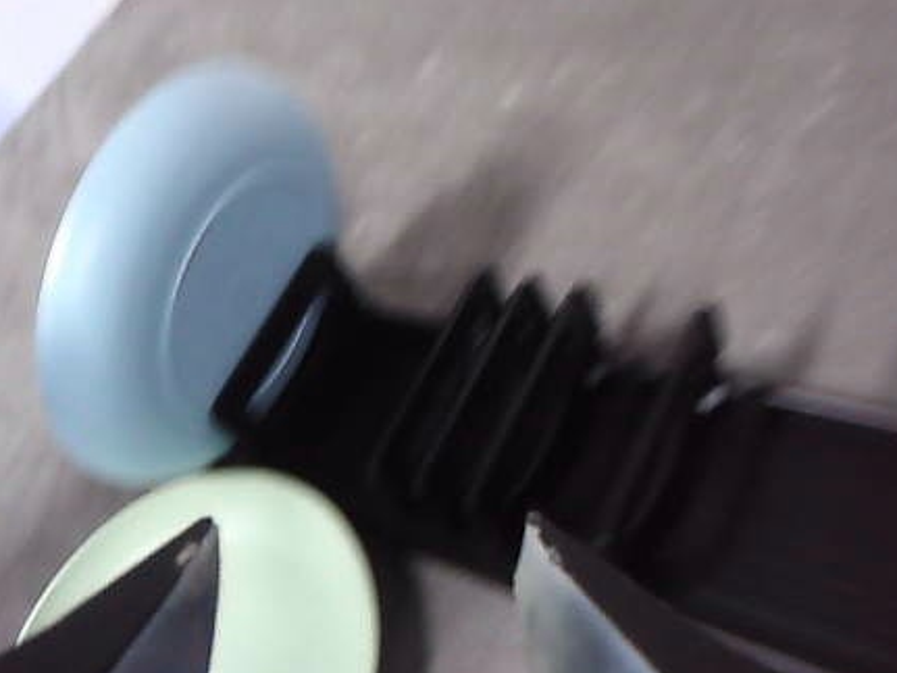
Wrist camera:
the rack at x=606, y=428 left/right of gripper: right
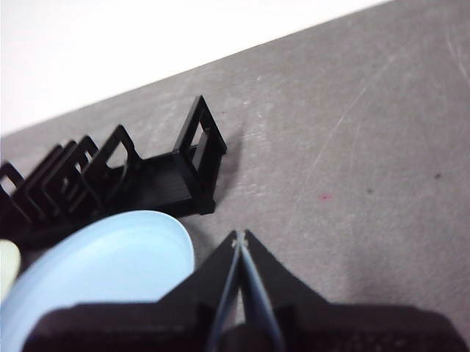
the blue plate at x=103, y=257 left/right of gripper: left
